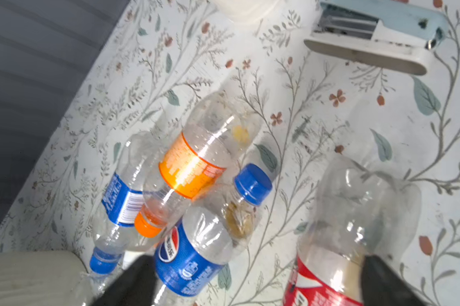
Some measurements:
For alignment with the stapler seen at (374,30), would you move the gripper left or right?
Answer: The stapler seen at (374,30)? right.
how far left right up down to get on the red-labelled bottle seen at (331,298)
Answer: The move is 4.2 cm to the right and 6.8 cm down.
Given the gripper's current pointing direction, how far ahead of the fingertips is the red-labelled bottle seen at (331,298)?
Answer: Roughly 3.2 cm.
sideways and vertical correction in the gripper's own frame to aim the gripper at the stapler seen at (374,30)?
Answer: To line the gripper up with the stapler seen at (374,30) in its own frame, it should move 9.1 cm to the right and 4.5 cm up.
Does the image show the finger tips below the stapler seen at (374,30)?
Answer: Yes.
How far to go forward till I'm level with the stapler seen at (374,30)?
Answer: 15.3 cm or so.
